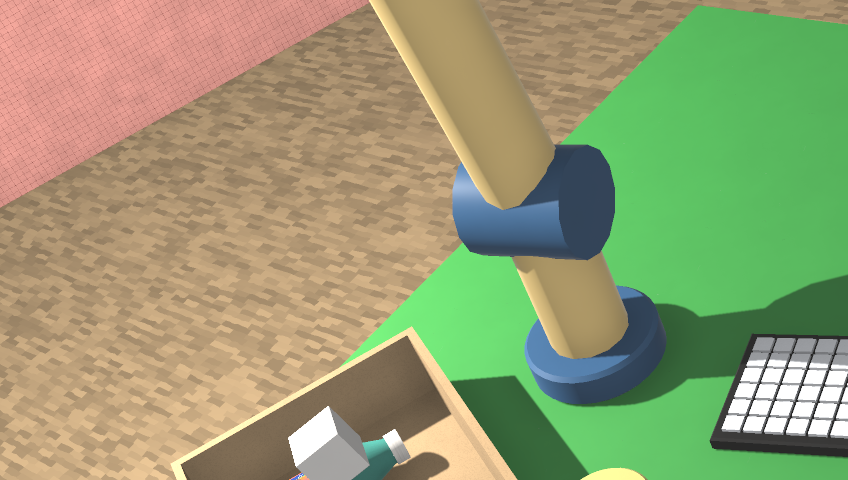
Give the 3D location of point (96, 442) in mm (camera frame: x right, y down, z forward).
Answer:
(-654, 405, 3432)

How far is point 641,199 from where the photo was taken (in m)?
1.777

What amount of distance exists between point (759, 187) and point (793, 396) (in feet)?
1.060

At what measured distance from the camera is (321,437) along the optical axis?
1.503 metres

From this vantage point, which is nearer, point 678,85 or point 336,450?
point 336,450

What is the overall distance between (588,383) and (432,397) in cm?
17.7

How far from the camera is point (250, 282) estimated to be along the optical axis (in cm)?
366.9

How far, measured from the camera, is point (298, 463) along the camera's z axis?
1.498 m

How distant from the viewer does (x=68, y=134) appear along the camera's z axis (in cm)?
433.3

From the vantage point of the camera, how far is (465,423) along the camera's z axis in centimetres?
151.2

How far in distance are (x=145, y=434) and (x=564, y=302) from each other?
2.012 meters

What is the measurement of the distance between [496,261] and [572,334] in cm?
25.4

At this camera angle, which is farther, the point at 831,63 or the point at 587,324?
the point at 831,63

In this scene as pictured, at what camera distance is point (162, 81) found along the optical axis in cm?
436.0

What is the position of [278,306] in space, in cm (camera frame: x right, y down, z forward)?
(-30.2, 13.8, 356.1)

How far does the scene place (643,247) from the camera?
171.5 centimetres

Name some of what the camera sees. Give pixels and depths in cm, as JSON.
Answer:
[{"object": "cube", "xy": [328, 448], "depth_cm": 149.7}]

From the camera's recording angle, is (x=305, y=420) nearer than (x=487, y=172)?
No
